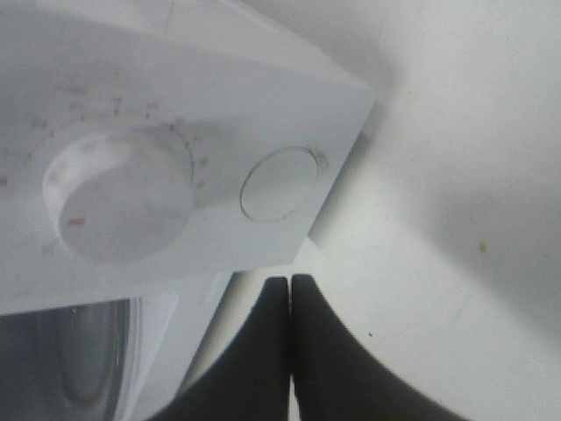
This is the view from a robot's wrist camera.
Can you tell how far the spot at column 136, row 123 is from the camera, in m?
0.12 meters

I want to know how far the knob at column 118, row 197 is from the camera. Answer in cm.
11 centimeters

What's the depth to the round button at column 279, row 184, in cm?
16 centimeters

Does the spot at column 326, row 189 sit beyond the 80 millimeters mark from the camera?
yes

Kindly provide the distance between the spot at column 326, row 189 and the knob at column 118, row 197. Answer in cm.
9 centimeters

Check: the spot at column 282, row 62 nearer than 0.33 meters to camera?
yes

